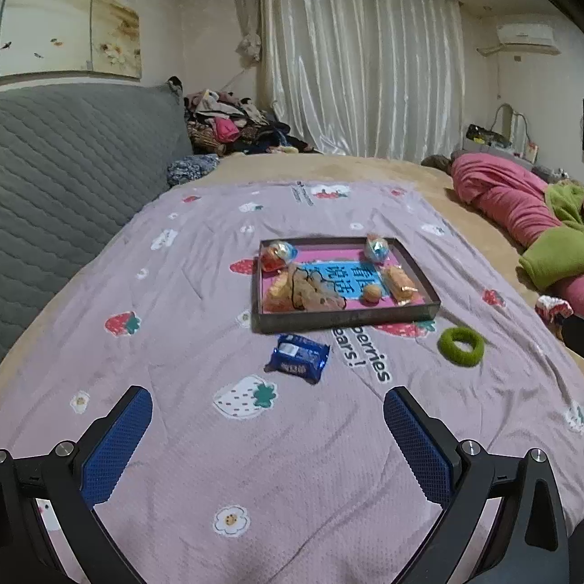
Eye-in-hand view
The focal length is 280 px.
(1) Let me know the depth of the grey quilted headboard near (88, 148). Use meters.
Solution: 0.623
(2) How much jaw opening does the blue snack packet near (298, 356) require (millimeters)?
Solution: 68
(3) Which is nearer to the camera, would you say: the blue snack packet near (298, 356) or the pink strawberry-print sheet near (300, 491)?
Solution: pink strawberry-print sheet
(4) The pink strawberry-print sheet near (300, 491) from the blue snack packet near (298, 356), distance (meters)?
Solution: 0.167
